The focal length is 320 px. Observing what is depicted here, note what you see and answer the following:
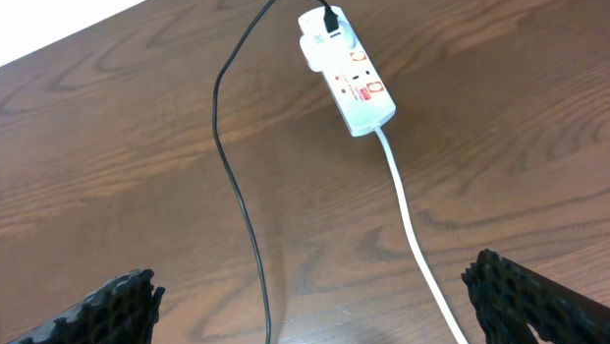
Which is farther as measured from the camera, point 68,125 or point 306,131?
point 68,125

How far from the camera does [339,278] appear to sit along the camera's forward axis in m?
0.375

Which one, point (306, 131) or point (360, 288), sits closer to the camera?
point (360, 288)

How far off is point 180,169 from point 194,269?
0.144 metres

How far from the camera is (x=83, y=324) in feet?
0.227

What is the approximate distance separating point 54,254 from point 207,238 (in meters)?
0.242

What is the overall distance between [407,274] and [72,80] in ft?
2.061

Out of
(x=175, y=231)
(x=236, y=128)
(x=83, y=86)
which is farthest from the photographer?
(x=83, y=86)

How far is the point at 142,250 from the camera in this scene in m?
0.432

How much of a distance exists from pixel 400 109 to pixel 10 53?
71.3 cm

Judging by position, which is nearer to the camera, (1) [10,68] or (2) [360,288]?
(2) [360,288]

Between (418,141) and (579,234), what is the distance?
0.194m

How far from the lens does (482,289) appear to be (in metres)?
0.083

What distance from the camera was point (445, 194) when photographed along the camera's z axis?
0.381 m

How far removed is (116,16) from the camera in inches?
22.94

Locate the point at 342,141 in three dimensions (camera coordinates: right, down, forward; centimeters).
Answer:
(5.0, -4.1, 42.6)

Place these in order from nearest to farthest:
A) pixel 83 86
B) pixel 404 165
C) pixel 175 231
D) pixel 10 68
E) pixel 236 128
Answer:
pixel 404 165 → pixel 175 231 → pixel 236 128 → pixel 83 86 → pixel 10 68

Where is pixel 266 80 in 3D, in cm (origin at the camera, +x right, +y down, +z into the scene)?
(-5.8, -13.8, 47.9)

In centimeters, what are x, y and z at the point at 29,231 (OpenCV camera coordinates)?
(-41.9, 9.1, 47.5)

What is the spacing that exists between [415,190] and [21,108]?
0.676 m

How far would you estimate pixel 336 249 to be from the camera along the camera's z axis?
15.19 inches

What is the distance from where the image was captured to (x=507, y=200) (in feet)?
1.202

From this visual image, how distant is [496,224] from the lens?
36.1cm
